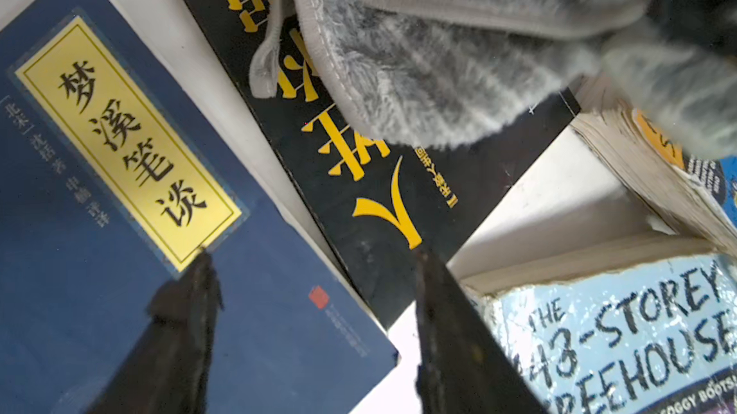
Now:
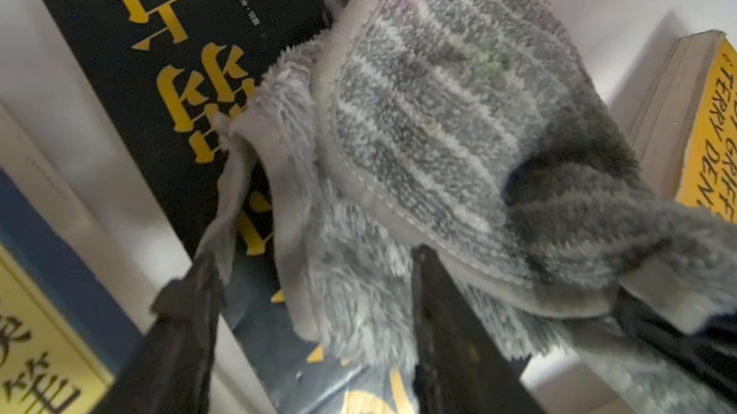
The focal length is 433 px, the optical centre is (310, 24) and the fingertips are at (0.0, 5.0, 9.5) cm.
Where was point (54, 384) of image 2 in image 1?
[156, 160]
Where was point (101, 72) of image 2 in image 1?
out of view
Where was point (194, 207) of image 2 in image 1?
[244, 60]
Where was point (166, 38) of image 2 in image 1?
out of view
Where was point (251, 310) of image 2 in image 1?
[287, 135]
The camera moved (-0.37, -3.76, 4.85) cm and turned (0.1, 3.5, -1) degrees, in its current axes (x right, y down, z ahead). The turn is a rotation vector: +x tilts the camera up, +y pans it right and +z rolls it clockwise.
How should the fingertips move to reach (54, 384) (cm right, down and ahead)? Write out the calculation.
Same point in image 1: (156, 160)
Lens distortion: small
Corrected for the turn = (156, 160) rotated by (-0.1, -3.5, 1) degrees = (123, 161)
Parallax in y = 161 − 384 = -223 px
Pixels from centre = 161 − 24 = 137 px
Depth = (focal length × move down − pixels from centre × move ahead) / parallax = (433 × (-3.76) − 137 × 4.85) / (-223) = (-1628.08 − 664.45) / (-223) = -2292.53 / (-223) = 10.3 cm
Right of the camera ≈ -6.1 cm
Down from the camera ≈ 8.1 cm
From the fingertips = (right, down, depth) − fingertips = (-6.1, 8.1, 10.3) − (0.0, 5.0, 9.5) = (-6.1, 3.1, 0.8) cm
If I closed now, would that point be between the fingertips? no
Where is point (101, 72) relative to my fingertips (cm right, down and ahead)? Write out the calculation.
Same point in image 1: out of view, so can't triangulate
Depth by eye ≈ 13.2 cm
Right of the camera = (x − centre x) × depth / focal length = (101 − 310) × 13.2 / 433 = -6.4 cm
Down from the camera = (y − centre y) × depth / focal length = (72 − 24) × 13.2 / 433 = 1.5 cm
From the fingertips = (right, down, depth) − fingertips = (-6.4, 1.5, 13.2) − (0.0, 5.0, 9.5) = (-6.4, -3.5, 3.7) cm
If I closed now, would that point be between the fingertips? no
